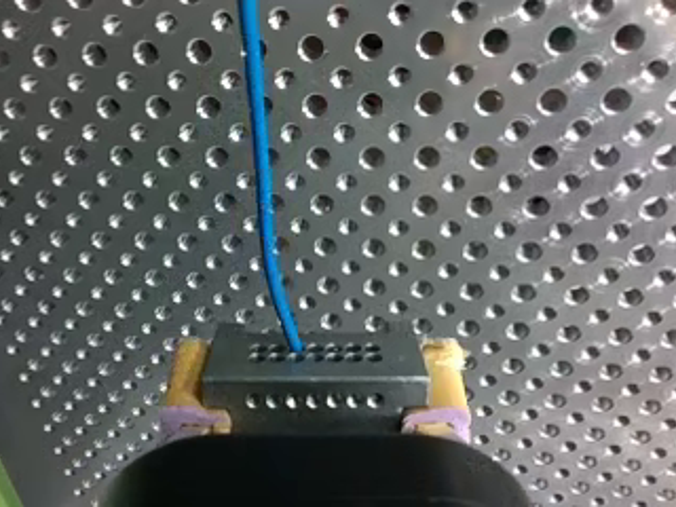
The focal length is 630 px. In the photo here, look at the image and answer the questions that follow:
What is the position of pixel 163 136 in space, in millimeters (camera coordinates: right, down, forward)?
(-67, -45, 244)

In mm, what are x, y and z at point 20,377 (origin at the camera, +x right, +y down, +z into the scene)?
(-172, 67, 337)

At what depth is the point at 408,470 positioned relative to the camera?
78mm

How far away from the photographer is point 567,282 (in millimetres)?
256

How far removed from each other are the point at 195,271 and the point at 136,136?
0.065 metres

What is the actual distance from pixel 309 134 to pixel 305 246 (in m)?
0.050

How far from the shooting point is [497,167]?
23.4cm

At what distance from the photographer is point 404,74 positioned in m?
0.222

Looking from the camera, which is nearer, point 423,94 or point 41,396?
point 423,94

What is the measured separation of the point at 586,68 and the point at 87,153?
186 millimetres

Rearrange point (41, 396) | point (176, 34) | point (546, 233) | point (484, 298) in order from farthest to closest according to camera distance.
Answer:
point (41, 396)
point (484, 298)
point (546, 233)
point (176, 34)

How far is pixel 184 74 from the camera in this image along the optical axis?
0.753ft

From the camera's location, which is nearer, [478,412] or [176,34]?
[176,34]

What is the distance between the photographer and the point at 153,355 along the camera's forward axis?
31.3cm

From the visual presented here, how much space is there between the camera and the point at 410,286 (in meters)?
0.268

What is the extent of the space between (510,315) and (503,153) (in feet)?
0.243

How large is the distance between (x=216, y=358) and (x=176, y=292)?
0.180 meters

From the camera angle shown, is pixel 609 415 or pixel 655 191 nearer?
pixel 655 191

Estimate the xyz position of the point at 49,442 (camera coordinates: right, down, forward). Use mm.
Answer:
(-170, 111, 366)

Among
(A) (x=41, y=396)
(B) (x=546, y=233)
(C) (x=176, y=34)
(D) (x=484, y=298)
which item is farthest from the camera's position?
(A) (x=41, y=396)

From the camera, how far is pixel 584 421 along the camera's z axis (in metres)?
0.297

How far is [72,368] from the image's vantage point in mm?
329

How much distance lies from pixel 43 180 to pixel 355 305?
0.469 feet
